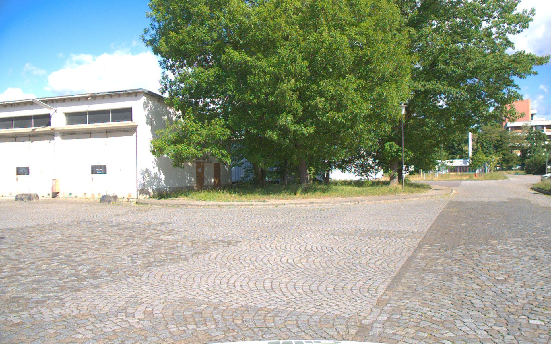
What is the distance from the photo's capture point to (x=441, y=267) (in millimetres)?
7043

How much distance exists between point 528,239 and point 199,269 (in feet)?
23.2

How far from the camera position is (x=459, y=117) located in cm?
3603

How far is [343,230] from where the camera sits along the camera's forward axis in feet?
38.4

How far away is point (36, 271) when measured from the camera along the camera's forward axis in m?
7.34

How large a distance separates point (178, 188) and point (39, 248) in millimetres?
18117

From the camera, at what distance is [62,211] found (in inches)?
770

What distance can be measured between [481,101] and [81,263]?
28.2m

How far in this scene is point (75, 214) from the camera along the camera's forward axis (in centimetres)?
1831

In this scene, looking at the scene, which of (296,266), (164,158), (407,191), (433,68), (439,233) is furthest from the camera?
(433,68)

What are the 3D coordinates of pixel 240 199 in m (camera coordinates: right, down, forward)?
(-1.95, 1.45, 23.22)

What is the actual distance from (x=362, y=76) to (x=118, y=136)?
13.7 m

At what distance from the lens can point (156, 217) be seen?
16.2m

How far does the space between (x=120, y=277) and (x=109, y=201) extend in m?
17.2

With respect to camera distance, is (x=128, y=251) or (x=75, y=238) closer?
(x=128, y=251)

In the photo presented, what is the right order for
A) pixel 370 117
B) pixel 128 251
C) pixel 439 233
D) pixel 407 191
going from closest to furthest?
1. pixel 128 251
2. pixel 439 233
3. pixel 370 117
4. pixel 407 191

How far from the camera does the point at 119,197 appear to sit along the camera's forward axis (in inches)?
916

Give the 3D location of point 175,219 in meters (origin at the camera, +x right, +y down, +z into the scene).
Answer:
(-3.48, 1.59, 15.49)

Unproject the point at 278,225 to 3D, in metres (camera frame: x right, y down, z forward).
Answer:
(-0.05, 1.52, 13.01)

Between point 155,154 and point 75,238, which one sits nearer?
point 75,238

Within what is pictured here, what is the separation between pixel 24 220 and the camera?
16244 mm

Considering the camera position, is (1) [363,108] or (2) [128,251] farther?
(1) [363,108]

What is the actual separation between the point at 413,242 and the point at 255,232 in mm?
4037
